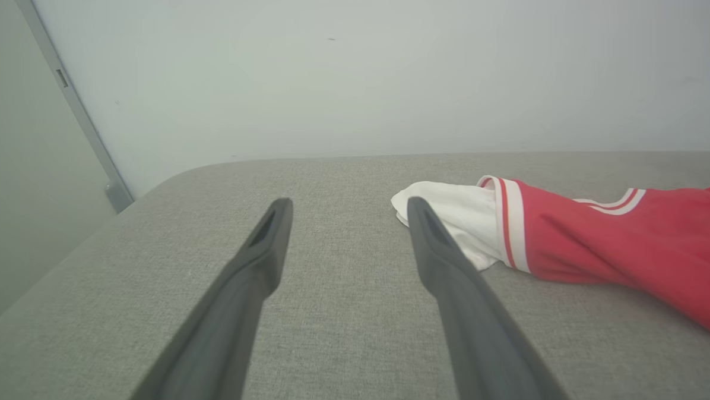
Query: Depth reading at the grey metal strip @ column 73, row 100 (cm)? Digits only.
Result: 63.7
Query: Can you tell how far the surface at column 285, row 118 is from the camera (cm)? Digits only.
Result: 62.2
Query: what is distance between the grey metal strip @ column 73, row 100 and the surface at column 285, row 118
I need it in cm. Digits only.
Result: 50.2
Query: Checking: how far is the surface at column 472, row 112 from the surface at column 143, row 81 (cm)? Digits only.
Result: 70.2
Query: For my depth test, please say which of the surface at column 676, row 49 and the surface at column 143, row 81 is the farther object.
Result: surface at column 143, row 81
